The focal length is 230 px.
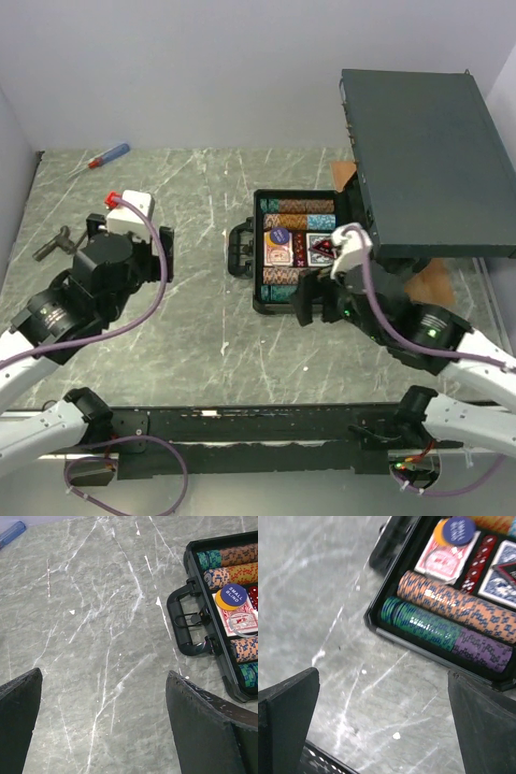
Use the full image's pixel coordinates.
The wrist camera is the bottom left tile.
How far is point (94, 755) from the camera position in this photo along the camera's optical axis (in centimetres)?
37.5

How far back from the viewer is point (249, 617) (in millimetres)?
433

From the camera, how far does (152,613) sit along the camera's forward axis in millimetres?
472

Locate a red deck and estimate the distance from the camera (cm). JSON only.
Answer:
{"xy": [224, 617], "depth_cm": 43.8}

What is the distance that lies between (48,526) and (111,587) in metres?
0.248

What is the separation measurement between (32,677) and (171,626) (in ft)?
1.202

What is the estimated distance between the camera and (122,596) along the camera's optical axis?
48.7 centimetres

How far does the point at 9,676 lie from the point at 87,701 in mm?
159

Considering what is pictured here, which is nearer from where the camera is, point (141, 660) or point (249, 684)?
point (249, 684)

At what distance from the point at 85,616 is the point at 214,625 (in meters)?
0.245

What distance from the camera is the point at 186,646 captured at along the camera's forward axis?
1.392 ft

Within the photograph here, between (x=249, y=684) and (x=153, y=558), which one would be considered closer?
(x=249, y=684)

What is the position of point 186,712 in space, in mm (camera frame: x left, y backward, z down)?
(-26, -108, 31)

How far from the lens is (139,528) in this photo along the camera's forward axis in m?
0.557

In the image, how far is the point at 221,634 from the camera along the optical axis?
0.398m

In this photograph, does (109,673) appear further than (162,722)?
Yes

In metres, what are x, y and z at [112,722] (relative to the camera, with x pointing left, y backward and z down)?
(0.029, -0.395, 0.132)

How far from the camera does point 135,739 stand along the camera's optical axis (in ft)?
1.261
